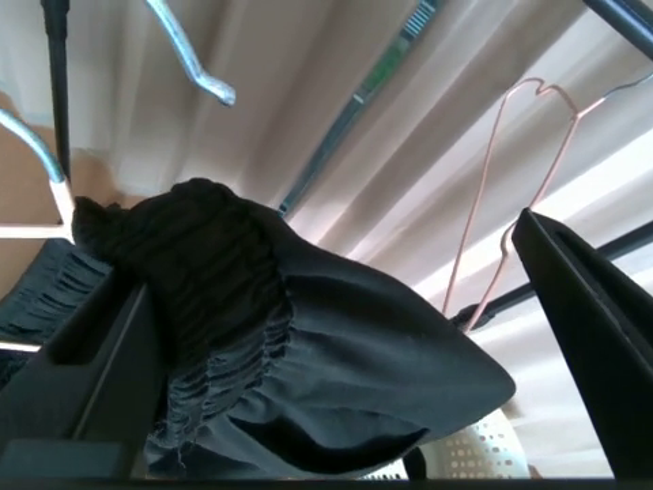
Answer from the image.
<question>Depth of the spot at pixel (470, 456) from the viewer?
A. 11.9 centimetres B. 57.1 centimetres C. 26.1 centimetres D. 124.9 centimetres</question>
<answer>D</answer>
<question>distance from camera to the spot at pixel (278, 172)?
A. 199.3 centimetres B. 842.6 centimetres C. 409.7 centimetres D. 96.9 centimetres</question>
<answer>D</answer>
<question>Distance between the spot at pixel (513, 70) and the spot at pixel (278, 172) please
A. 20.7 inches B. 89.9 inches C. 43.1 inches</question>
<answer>A</answer>
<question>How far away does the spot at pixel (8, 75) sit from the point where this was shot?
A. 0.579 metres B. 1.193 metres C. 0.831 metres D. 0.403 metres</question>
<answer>B</answer>
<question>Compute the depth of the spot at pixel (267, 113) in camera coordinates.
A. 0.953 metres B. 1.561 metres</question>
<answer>A</answer>
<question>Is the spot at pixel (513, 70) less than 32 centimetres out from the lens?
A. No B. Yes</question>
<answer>A</answer>
